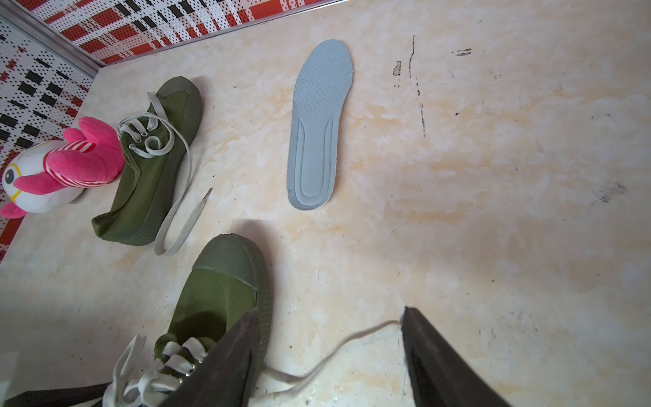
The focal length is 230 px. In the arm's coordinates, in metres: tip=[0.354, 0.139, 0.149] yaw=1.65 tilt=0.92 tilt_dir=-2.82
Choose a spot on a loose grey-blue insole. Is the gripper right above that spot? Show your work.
Loose grey-blue insole: pixel (317, 122)
Where the gripper would land: (373, 319)
Gap right in the picture ≈ -0.057 m
Gap up in the picture ≈ 0.222 m
Picture right, in the arm's axes = (cos(yaw), sin(yaw)) = (cos(1.65), sin(1.65)) = (-0.079, 0.997)
Picture up, in the arm's axes = (-sin(yaw), cos(yaw)) = (-0.997, -0.079)
Move = gap right × picture right + gap up × picture up = -0.057 × (-0.079, 0.997) + 0.222 × (-0.997, -0.079) = (-0.217, -0.074) m
New position = tip + move = (0.354, 0.139) + (-0.217, -0.074) = (0.137, 0.065) m
Length of the move = √((-0.217)² + (-0.074)²) = 0.229 m
Lined up (within 0.02 m)? 0.229 ≥ 0.02, so no
